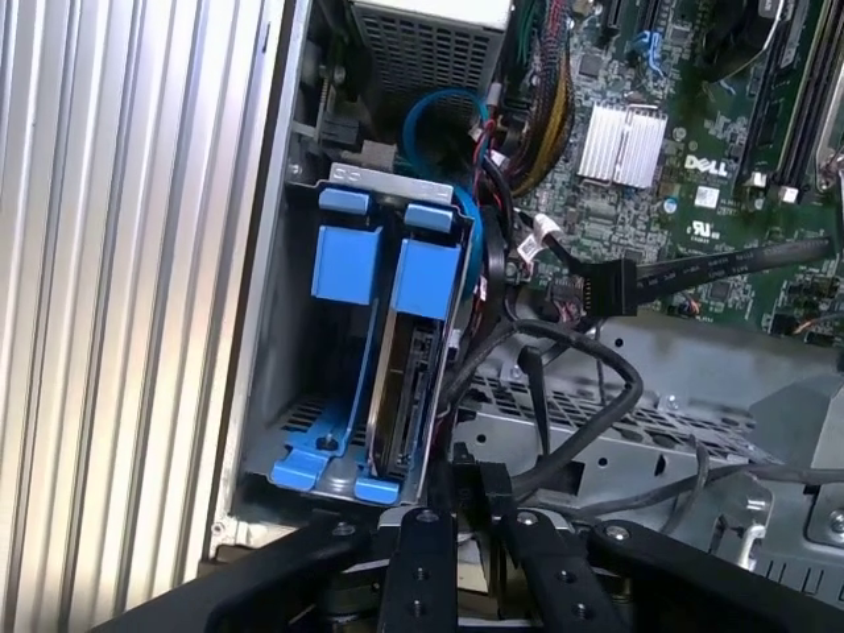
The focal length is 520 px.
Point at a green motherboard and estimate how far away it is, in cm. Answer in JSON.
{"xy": [712, 132], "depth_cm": 30.6}
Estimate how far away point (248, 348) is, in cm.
18.1
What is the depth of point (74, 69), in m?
0.330
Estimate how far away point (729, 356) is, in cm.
33.7
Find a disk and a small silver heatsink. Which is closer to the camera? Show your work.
Disk: at (400, 397), depth: about 19.8 cm
Small silver heatsink: at (624, 143), depth: about 30.2 cm
Depths: 19.8 < 30.2
Closer to the camera: disk
